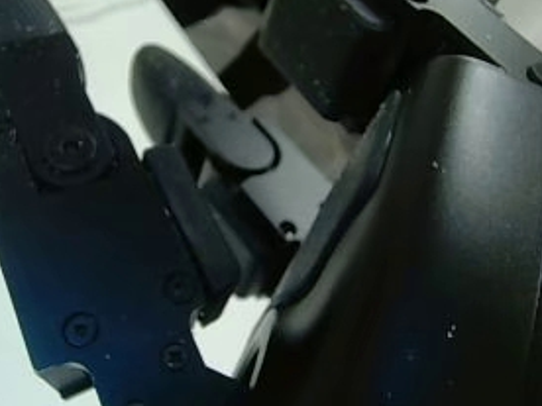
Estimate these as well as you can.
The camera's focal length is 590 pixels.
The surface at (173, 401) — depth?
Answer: 7.0 cm
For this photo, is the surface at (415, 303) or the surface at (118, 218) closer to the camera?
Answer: The surface at (415, 303)
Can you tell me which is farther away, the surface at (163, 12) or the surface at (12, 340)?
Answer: The surface at (163, 12)
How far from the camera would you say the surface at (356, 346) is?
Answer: 5.5 cm
